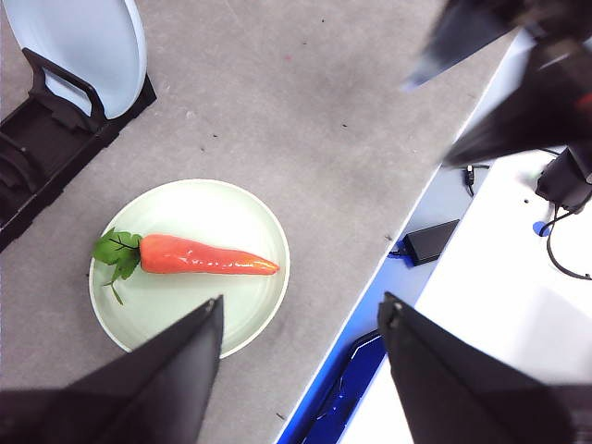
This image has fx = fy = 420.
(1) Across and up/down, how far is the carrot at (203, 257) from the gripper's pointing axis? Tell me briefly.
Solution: Move 10.0 centimeters left and 11.0 centimeters down.
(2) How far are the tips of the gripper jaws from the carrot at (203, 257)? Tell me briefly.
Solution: 30.9 centimeters away.
